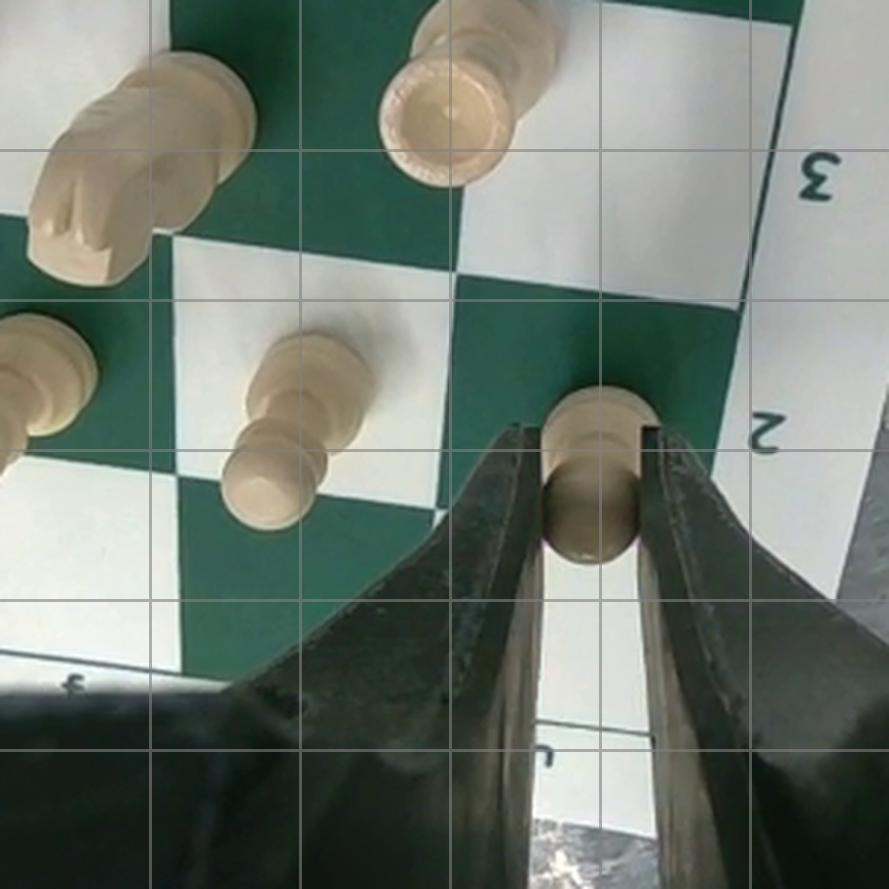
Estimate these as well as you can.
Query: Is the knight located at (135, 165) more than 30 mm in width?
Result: No
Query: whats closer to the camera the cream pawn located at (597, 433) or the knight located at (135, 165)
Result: The knight
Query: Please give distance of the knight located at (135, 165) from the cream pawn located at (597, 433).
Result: 60 mm
